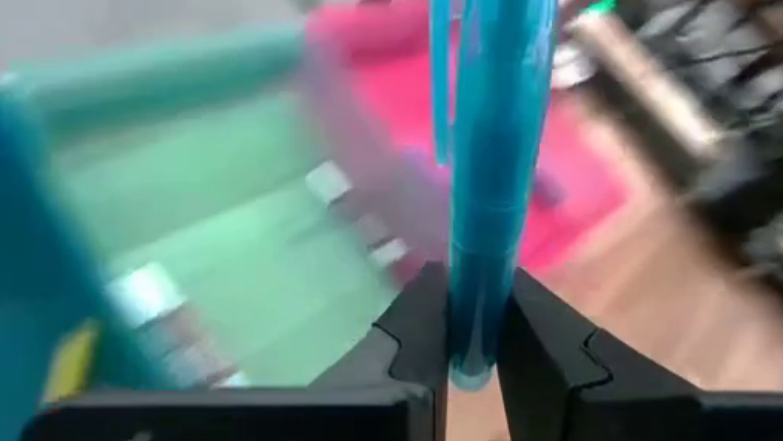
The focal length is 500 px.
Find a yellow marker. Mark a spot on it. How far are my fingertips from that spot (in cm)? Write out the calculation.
Where the fingertips would meet: at (477, 291), depth ≈ 11.0 cm
Yellow marker: at (67, 381), depth ≈ 24.0 cm
Forward = object depth − fingertip depth = 24.0 − 11.0 = 13.0 cm
Right of the fingertips ≈ -18.7 cm
Down from the fingertips ≈ 6.7 cm
Straight-line distance = √(forward² + right² + down²) = √(13.0² + (-18.7)² + 6.7²) = 23.7 cm
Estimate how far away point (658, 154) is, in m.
0.607
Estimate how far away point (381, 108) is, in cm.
43.5
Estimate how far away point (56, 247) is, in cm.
26.8
